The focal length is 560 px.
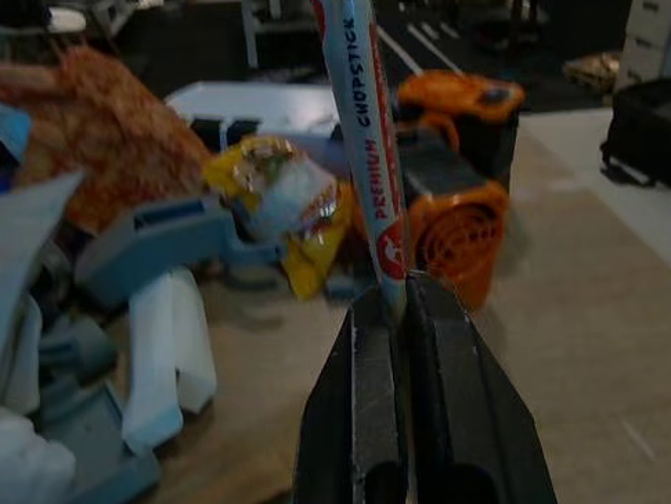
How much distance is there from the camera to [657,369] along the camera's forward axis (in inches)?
9.54

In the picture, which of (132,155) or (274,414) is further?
(132,155)

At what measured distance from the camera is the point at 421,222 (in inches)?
10.06

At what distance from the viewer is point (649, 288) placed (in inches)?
11.25

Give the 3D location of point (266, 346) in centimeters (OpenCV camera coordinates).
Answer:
(-3.2, 4.4, 26.5)

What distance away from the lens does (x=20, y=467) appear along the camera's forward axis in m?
0.184

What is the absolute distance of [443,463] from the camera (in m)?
0.066

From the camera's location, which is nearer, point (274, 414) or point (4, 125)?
point (274, 414)

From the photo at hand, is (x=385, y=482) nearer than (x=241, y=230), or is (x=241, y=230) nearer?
(x=385, y=482)

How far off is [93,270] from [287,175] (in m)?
0.111

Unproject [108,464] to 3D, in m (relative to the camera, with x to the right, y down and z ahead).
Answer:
(-0.080, 0.074, 0.203)

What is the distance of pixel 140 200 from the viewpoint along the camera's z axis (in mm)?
335

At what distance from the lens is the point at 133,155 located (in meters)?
0.334

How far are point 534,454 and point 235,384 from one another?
191mm

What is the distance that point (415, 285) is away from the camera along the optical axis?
9.1 centimetres

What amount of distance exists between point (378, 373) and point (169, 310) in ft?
0.635

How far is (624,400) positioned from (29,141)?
32.9cm

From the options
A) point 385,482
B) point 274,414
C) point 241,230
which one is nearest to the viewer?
point 385,482

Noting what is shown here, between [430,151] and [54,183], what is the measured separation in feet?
0.625

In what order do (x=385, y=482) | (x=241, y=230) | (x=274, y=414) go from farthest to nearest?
(x=241, y=230) > (x=274, y=414) > (x=385, y=482)

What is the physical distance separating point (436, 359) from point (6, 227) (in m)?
0.237

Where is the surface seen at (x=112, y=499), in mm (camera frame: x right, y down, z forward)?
(-74, 82, 192)

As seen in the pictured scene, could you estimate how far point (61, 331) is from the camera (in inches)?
10.17
